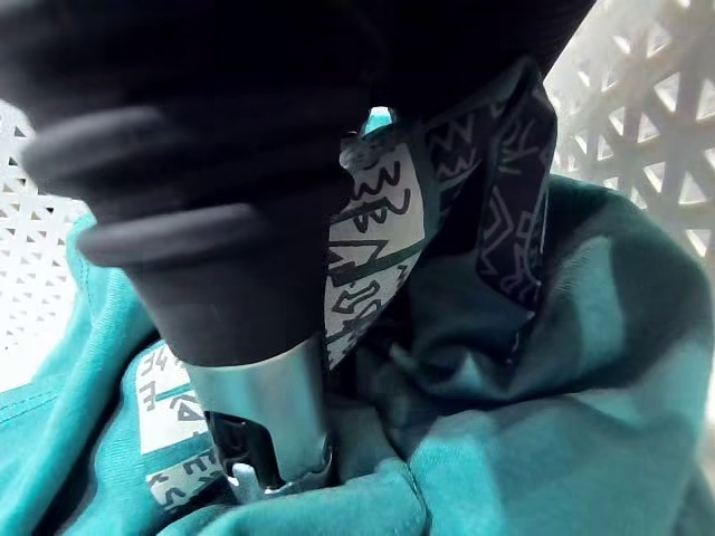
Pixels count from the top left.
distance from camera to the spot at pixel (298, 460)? 0.067m
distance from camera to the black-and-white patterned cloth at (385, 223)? 0.070m
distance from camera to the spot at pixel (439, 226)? 0.084m
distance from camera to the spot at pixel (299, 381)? 0.062m
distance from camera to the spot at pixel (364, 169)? 0.066m
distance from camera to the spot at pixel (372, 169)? 0.067m
